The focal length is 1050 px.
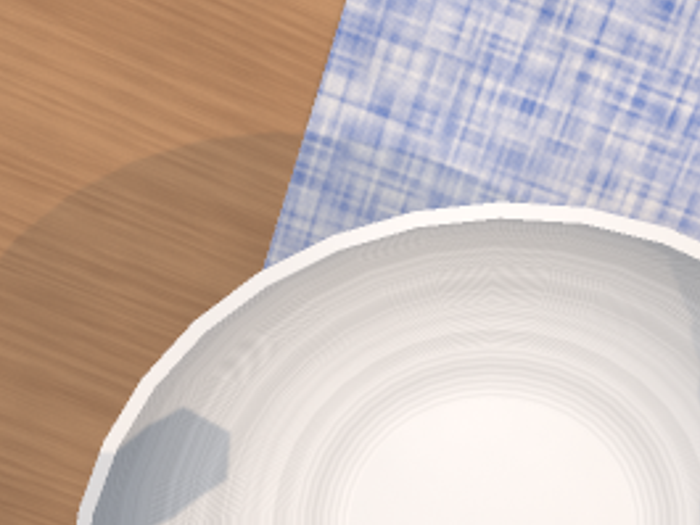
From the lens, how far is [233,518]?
25.9 cm

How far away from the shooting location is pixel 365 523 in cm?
26.8

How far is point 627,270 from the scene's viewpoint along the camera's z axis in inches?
8.86

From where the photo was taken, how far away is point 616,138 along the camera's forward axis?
251 millimetres

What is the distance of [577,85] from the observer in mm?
250

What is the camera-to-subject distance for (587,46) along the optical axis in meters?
0.248
